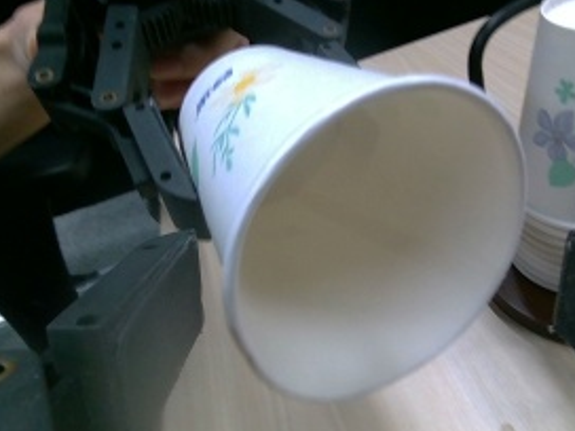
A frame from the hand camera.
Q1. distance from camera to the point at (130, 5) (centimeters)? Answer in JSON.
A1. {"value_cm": 16.8}

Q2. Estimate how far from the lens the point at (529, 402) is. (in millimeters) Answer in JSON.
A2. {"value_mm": 186}

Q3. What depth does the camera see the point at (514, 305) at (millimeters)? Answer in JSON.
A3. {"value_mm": 212}

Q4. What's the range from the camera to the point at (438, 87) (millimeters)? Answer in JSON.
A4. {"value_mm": 73}

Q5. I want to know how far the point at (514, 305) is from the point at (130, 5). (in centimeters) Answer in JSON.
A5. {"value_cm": 20.7}

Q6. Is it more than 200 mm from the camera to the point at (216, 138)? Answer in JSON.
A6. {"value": false}

